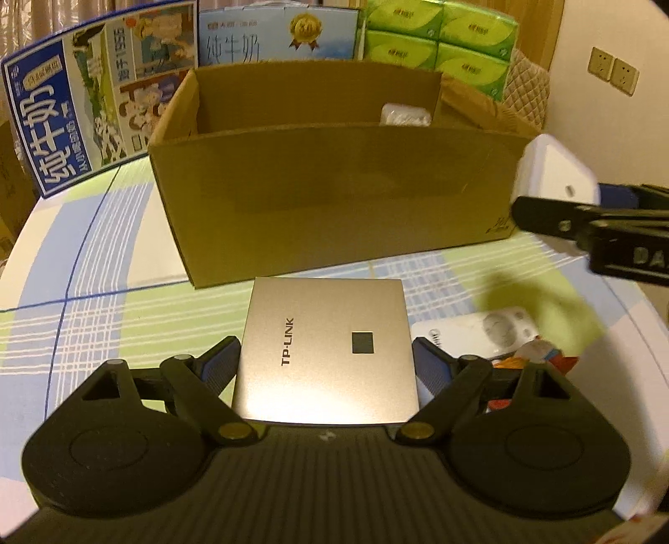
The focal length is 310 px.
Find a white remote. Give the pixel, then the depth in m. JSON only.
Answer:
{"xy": [498, 331], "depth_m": 0.210}

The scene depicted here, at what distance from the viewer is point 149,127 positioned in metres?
0.356

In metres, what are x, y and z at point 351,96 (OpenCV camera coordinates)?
(0.032, -0.213, 0.352)

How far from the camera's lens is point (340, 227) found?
0.231 m

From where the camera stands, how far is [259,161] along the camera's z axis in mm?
172

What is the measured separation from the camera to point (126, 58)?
0.267m

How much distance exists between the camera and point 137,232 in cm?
27.7

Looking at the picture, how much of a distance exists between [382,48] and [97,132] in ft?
1.558

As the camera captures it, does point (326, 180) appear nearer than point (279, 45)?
Yes

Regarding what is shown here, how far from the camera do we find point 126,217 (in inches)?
11.48

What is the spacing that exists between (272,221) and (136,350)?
0.461ft

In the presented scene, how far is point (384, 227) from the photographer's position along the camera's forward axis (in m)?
0.243

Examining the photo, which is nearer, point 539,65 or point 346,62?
point 346,62

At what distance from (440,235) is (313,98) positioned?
224 mm

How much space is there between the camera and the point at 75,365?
6.86 inches

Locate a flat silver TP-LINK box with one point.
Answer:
[324, 347]

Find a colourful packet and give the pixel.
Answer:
(540, 356)

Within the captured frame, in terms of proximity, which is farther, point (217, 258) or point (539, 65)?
point (539, 65)

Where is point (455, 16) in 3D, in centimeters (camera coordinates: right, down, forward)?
(21.2, -41.1, 35.8)

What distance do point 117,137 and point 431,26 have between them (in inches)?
20.36
